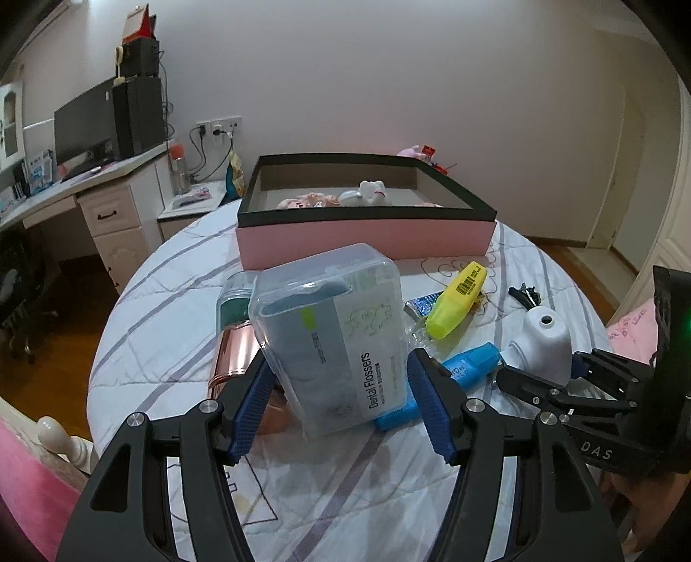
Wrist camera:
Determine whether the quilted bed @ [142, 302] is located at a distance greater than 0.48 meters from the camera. No
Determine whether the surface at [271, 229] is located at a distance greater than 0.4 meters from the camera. No
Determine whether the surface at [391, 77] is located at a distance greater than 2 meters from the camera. No
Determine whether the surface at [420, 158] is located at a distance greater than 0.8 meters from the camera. Yes
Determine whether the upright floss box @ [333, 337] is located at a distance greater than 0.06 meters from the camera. Yes
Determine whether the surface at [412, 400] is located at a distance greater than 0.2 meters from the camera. No
